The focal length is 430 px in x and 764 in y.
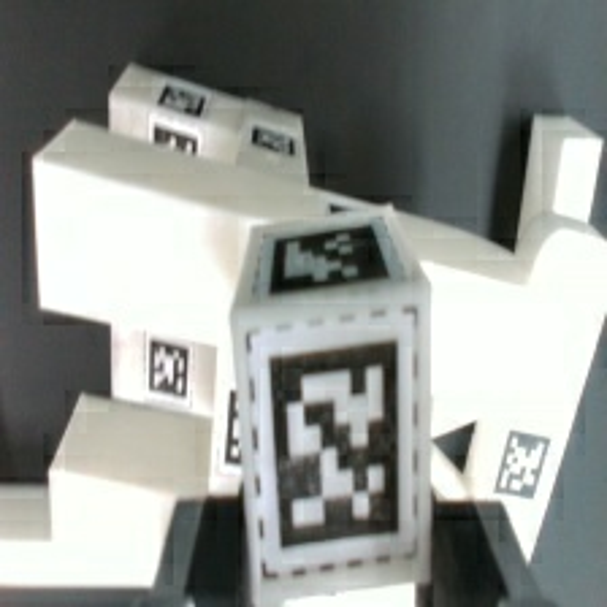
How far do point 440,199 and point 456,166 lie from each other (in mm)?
13

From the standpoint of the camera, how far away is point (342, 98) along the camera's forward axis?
23.2cm

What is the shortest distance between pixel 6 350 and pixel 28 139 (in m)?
0.078

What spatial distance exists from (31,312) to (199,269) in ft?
0.522

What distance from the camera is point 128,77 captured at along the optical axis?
0.680ft

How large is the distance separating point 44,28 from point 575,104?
283 millimetres

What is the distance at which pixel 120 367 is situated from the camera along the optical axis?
0.233m

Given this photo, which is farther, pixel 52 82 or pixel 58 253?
pixel 52 82

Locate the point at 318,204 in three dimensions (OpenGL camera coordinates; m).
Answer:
(0.004, 0.021, -0.168)

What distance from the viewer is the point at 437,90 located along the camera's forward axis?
234mm

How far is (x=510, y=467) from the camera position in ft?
0.621

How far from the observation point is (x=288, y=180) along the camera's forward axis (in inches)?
7.00

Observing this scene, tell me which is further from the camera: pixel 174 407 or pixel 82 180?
pixel 174 407

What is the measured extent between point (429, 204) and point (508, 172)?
0.046m

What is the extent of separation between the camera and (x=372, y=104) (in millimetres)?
234

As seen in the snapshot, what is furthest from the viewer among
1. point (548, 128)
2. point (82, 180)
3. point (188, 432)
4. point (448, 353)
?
point (548, 128)

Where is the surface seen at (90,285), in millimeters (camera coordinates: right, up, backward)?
(-75, 2, -149)

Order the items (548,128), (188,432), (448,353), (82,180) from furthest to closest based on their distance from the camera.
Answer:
(548,128)
(188,432)
(448,353)
(82,180)

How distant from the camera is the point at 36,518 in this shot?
253mm

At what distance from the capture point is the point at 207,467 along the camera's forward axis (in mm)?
188

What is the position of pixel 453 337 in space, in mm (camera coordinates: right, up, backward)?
(55, -8, -161)

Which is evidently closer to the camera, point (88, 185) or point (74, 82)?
point (88, 185)

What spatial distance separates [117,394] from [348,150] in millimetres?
149
